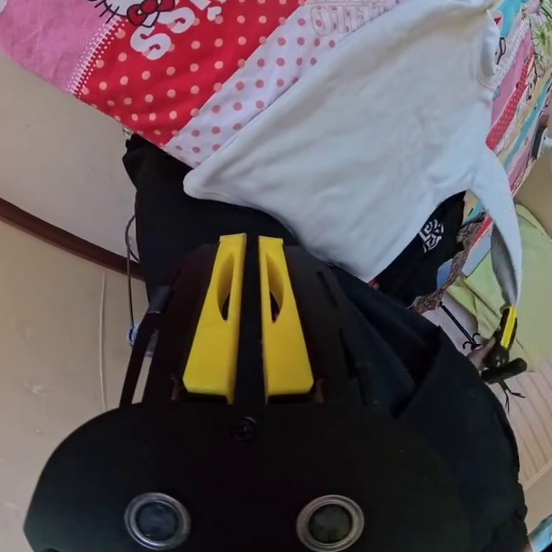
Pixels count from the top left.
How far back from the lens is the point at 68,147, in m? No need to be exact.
Roughly 0.54m.
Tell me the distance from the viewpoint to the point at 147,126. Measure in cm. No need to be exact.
Roughly 18cm.
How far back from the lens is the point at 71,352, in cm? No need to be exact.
Roughly 58cm.
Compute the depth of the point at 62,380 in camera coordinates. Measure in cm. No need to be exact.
Roughly 50cm.
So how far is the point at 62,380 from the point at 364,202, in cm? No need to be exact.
Roughly 89cm.
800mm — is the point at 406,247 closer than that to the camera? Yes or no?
Yes.
